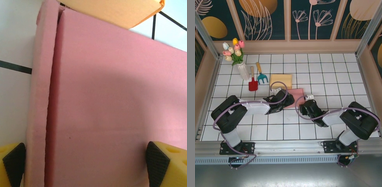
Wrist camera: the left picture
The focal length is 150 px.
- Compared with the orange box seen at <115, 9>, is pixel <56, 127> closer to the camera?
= yes
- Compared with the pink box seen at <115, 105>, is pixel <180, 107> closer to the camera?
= no
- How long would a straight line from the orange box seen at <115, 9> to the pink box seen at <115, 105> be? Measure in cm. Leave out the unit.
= 7.2
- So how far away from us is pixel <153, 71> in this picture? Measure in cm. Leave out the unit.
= 10.4
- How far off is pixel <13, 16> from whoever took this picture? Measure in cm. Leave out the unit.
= 9.5
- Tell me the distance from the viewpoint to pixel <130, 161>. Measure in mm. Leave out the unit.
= 90
